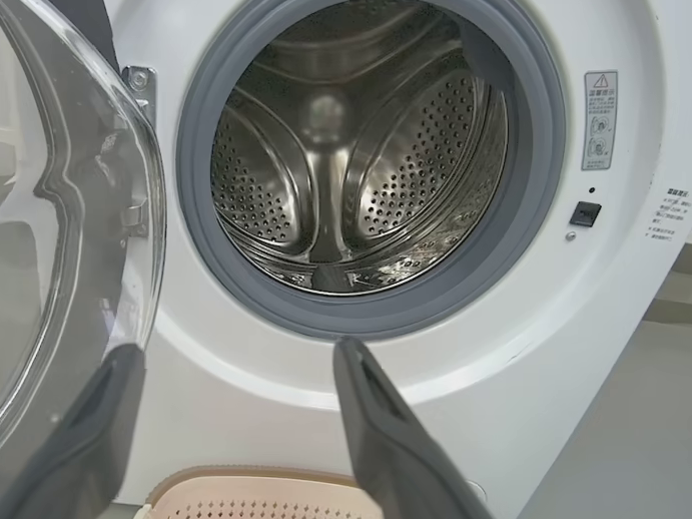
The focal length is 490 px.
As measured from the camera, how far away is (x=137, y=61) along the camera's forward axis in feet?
1.129

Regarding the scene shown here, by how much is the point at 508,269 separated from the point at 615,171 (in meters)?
0.115

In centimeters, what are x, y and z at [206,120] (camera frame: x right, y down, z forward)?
(-10.7, -10.7, 37.1)

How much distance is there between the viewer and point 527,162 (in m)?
0.441

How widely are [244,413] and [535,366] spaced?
0.955 ft

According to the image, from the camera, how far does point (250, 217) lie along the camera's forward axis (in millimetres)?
760

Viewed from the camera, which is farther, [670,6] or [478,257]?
[478,257]

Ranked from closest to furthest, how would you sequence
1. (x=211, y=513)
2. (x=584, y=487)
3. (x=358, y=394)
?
(x=358, y=394), (x=211, y=513), (x=584, y=487)

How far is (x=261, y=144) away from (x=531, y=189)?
387 mm

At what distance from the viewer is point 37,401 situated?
271mm

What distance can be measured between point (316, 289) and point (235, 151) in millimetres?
290

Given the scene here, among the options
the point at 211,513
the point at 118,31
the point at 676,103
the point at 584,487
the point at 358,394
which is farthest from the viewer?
the point at 584,487

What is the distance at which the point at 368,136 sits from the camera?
716 millimetres

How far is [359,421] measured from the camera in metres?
0.084

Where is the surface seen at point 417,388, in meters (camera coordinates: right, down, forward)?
(0.071, 0.133, 0.532)

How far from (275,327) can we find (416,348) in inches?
5.64

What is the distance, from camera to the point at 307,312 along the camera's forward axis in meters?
0.486

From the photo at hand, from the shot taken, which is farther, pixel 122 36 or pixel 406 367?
pixel 406 367

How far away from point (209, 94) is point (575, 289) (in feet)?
1.217

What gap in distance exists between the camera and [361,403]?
3.36 inches

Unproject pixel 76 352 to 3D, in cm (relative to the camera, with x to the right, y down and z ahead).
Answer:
(-16.4, 5.7, 27.9)

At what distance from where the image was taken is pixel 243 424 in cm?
50.9

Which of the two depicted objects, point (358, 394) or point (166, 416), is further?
point (166, 416)
